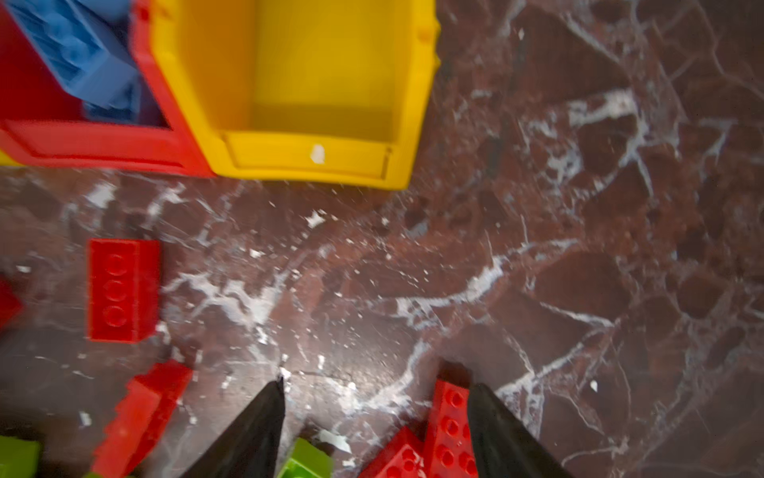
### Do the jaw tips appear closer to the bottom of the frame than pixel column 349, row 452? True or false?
False

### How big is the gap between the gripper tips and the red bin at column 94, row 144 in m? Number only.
0.203

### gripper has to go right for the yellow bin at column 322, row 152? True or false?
False

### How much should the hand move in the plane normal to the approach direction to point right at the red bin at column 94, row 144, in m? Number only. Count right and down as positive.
[-0.161, -0.064]

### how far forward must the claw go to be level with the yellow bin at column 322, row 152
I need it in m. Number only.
0.098

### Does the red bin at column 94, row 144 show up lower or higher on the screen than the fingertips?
Higher

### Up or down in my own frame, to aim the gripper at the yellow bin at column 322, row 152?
up

